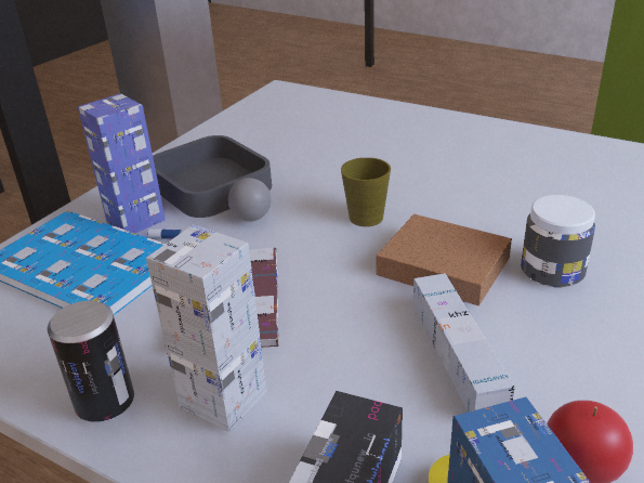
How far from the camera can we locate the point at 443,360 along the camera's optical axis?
0.81 m

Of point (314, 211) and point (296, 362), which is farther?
point (314, 211)

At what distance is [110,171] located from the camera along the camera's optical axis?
1009 mm

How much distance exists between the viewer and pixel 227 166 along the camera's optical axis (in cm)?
124.9

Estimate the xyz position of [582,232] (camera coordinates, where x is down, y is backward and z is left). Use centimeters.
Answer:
(-1.2, -87.6, -32.6)

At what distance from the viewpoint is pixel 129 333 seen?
881mm

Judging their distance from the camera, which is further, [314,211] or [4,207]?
[4,207]

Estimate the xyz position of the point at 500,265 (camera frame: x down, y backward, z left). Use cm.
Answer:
(3.3, -94.2, -24.0)

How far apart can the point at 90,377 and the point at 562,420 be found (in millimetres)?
467

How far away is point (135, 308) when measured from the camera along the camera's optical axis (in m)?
0.92

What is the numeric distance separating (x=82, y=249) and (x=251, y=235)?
246 mm

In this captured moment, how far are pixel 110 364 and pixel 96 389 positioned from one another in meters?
0.03

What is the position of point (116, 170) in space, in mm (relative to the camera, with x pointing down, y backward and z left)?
(-103, -1014, 298)

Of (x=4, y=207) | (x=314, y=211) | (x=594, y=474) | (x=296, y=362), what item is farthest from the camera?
(x=4, y=207)

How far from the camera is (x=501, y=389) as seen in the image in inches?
28.11

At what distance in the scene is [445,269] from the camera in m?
0.91

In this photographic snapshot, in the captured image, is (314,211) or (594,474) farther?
(314,211)

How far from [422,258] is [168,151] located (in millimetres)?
526

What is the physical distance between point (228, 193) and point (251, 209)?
0.08 m

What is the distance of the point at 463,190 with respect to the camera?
1.15 meters

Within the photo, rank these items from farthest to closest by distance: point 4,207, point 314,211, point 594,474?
point 4,207 > point 314,211 > point 594,474

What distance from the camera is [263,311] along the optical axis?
2.902 feet

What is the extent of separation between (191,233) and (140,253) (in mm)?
336
